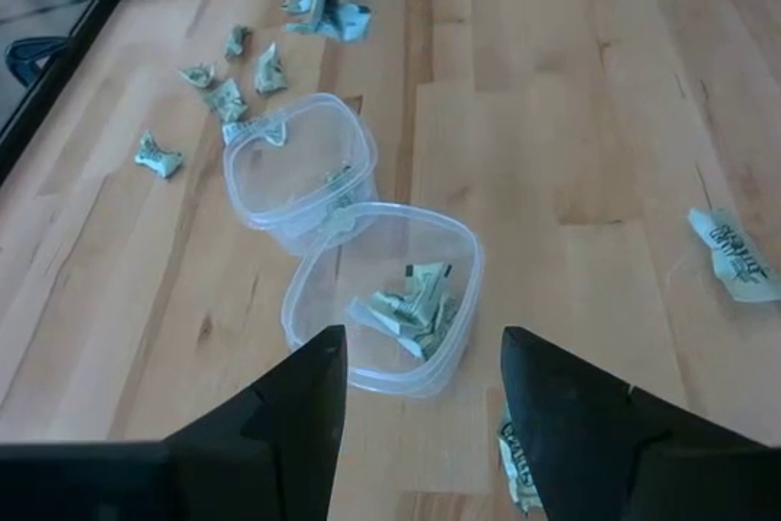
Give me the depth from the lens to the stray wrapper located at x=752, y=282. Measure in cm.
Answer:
21.3
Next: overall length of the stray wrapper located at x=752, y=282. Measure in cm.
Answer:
5.4
